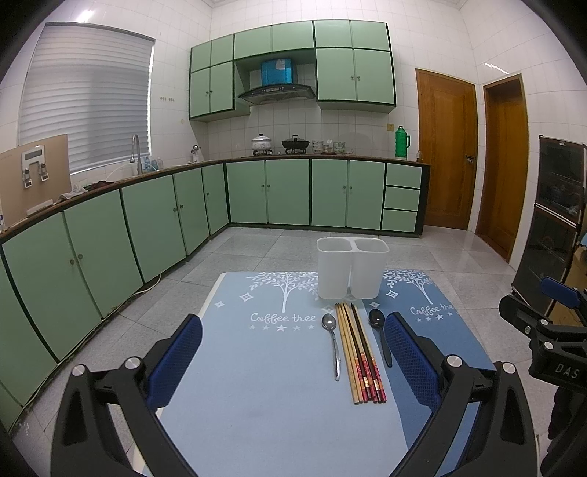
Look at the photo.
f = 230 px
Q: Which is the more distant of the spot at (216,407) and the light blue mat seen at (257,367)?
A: the light blue mat seen at (257,367)
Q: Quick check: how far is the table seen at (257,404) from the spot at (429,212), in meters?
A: 2.92 m
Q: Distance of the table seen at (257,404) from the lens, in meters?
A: 0.26 m
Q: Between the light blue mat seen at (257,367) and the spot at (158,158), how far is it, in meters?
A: 2.34 m
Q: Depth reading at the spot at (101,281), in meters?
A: 0.96 m
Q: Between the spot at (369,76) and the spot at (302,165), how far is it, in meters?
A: 1.19 m
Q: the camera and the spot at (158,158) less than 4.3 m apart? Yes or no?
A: yes
